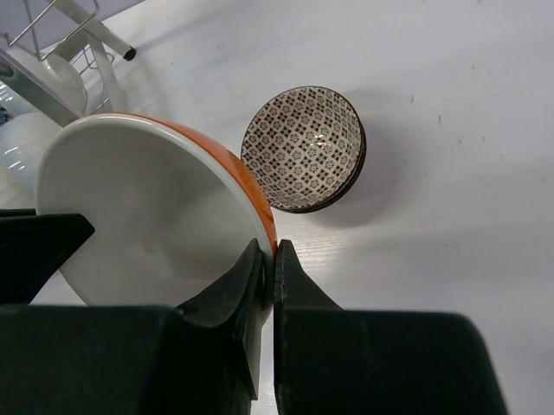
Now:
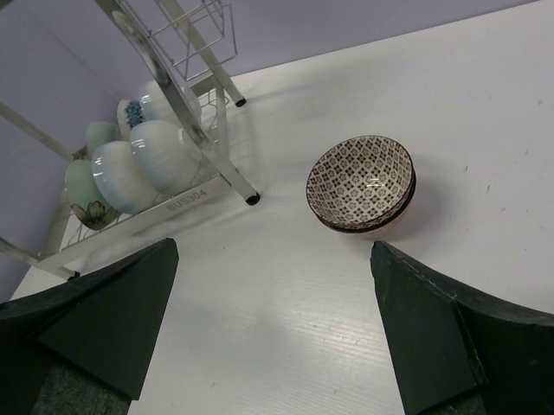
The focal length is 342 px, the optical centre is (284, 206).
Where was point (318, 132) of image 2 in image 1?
[235, 80]
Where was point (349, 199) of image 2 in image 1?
[292, 163]
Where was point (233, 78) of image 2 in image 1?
[110, 20]
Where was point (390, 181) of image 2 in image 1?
[335, 135]
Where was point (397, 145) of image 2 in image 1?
[336, 95]
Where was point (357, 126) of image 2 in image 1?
[280, 64]
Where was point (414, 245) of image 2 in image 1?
[374, 201]
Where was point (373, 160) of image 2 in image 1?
[310, 113]
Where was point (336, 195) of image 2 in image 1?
[277, 163]
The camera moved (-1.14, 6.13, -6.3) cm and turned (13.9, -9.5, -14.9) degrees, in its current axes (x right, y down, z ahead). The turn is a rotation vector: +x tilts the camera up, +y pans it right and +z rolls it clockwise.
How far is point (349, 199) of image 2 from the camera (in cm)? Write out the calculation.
In image 1: (292, 163)
Lens distortion: small
Without the rotation = (292, 163) rotated by (-13.9, 9.5, 14.9) degrees = (349, 257)
Disparity in y = 257 - 199 = 58 px
Pixels from centre = 257 - 206 = 51 px
Depth = (focal length * move down - pixels from centre * move ahead) / disparity = (342 * 6.13 - 51 * (-6.3)) / 58 = (2096.46 - (-321.3)) / 58 = 2417.76 / 58 = 41.7 cm
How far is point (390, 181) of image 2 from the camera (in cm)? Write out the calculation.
In image 1: (335, 135)
Lens distortion: small
Without the rotation = (335, 135) rotated by (-13.9, 9.5, 14.9) degrees = (400, 240)
Disparity in y = 240 - 181 = 59 px
Pixels from centre = 240 - 206 = 34 px
Depth = (focal length * move down - pixels from centre * move ahead) / disparity = (342 * 6.13 - 34 * (-6.3)) / 59 = (2096.46 - (-214.2)) / 59 = 2310.66 / 59 = 39.2 cm
